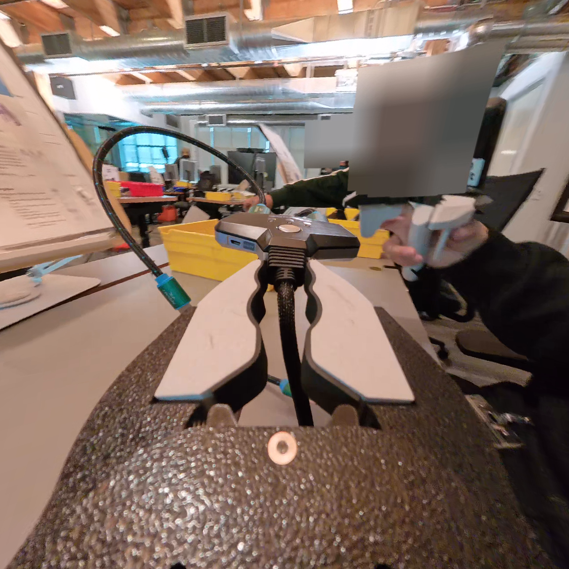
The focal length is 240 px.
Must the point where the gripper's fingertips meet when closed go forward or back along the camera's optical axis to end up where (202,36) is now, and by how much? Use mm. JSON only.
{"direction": "forward", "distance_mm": 2967}

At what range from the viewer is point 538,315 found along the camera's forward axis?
11.17 inches

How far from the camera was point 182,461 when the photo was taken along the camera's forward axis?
0.05 m

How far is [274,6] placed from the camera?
3336 mm

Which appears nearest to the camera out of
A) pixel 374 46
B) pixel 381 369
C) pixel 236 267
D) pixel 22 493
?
pixel 381 369

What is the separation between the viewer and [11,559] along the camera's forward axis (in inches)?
5.26

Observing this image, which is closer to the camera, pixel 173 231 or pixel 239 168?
pixel 239 168

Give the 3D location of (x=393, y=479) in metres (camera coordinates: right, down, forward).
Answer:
(0.020, 0.037, 0.045)

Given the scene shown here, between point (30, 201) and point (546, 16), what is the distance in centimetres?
412.9

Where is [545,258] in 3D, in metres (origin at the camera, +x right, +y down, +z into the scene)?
(0.311, -0.031, 0.284)

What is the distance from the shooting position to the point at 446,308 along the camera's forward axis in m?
1.10

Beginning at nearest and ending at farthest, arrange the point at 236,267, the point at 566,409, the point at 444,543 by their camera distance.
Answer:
the point at 444,543 < the point at 566,409 < the point at 236,267

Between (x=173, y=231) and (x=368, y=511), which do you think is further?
(x=173, y=231)

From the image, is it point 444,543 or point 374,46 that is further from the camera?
point 374,46

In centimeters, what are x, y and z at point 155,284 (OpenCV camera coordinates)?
(-26.9, 0.0, 49.7)

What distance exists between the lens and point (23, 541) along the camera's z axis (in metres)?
0.14

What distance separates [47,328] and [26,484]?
0.24m

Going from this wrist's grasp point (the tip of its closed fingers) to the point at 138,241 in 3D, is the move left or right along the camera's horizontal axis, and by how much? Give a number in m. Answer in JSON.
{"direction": "left", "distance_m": 1.928}

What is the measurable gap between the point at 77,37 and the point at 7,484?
6.10 m

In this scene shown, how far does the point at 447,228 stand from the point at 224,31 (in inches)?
170.75

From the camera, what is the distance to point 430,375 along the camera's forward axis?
0.223 ft

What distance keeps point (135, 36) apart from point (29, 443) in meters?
5.30

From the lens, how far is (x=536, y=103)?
301.8cm

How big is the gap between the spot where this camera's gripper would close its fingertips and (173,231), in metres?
0.46

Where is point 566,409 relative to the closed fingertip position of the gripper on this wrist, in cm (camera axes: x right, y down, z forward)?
(32.6, 15.5, 13.3)

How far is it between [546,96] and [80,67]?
22.426 feet

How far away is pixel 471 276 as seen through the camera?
0.31 meters
